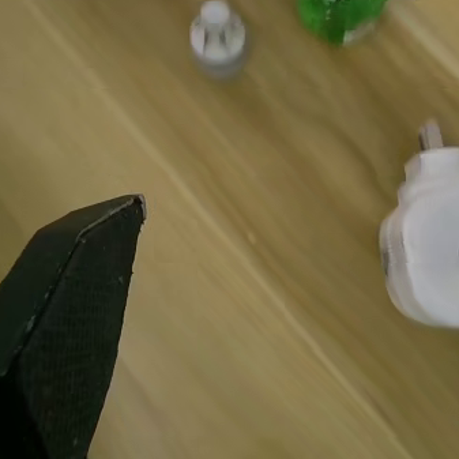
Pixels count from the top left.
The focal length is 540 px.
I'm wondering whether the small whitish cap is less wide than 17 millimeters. No
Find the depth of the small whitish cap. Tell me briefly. Somewhere near 246 millimeters.
